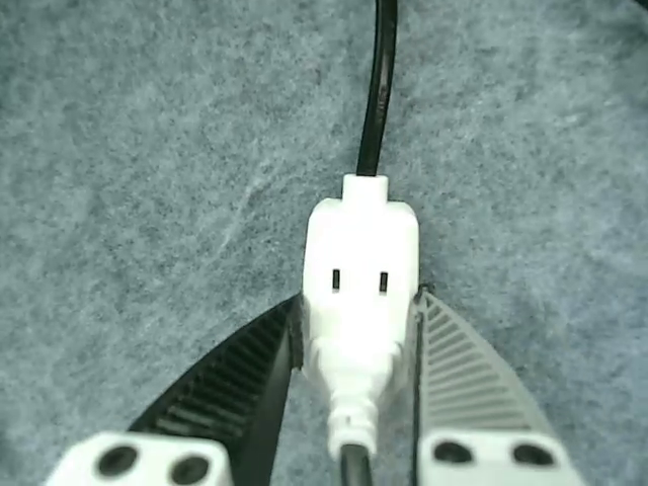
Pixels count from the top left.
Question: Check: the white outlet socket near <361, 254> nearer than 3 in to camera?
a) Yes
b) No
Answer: b) No

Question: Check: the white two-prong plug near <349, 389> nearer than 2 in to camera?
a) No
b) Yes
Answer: a) No

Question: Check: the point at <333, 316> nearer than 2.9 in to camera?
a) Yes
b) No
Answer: b) No

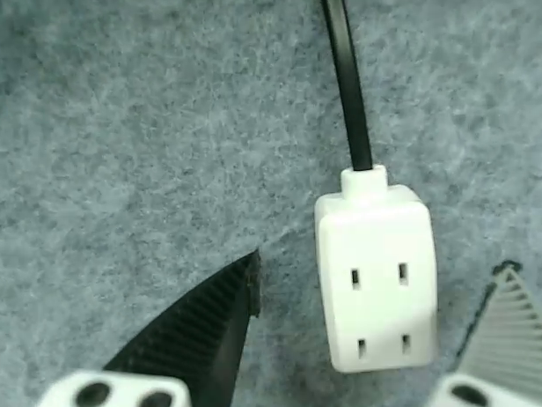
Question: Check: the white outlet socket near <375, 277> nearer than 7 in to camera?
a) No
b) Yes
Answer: b) Yes

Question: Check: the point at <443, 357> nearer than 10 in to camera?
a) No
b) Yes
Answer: b) Yes

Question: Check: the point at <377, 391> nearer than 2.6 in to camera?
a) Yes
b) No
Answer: b) No

